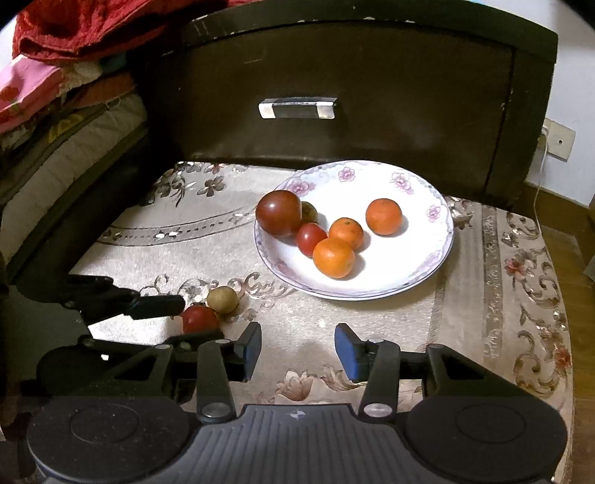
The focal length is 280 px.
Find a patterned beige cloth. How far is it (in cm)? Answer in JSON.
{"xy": [502, 298], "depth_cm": 19.2}
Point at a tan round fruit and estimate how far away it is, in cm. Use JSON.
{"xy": [222, 300], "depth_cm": 21.5}
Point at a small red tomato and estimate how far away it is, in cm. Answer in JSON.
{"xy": [311, 239], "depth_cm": 23.4}
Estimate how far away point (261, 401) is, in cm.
17.7
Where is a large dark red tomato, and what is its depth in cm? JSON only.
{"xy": [279, 219], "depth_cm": 23.2}
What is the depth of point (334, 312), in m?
0.217
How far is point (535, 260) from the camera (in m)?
0.205
